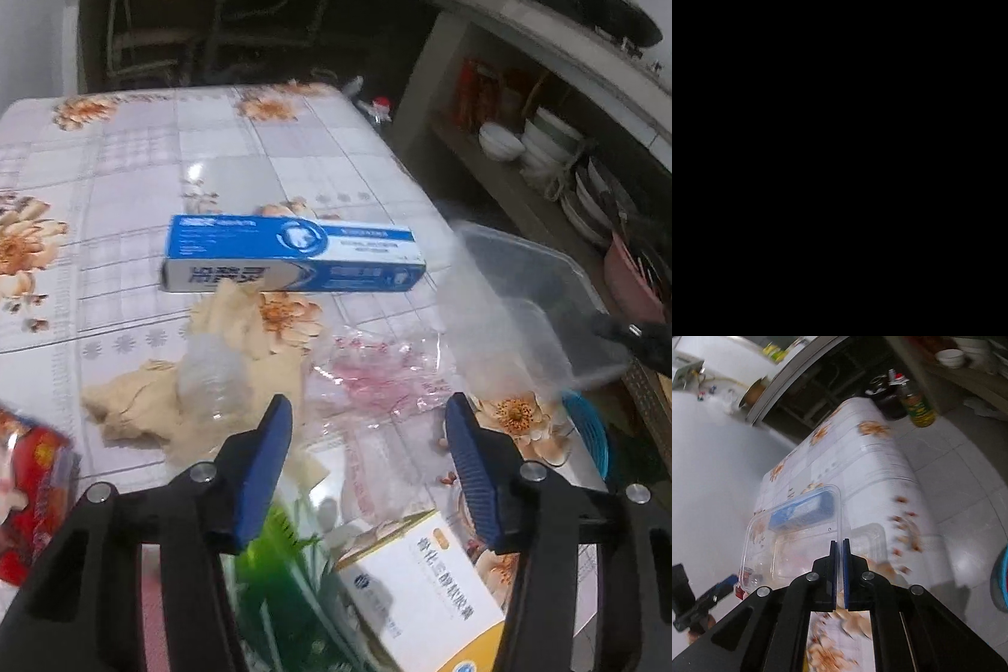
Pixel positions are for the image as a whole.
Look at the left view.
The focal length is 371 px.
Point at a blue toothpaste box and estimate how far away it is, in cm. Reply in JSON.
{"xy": [292, 257], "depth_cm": 25.3}
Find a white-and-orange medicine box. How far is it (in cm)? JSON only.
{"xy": [424, 597], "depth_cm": 15.1}
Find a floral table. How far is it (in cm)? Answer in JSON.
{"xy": [99, 170], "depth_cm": 28.3}
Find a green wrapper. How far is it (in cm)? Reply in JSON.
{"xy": [298, 608], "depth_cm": 11.0}
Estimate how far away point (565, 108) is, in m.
0.983
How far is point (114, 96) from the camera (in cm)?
36.9
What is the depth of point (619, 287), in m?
0.636
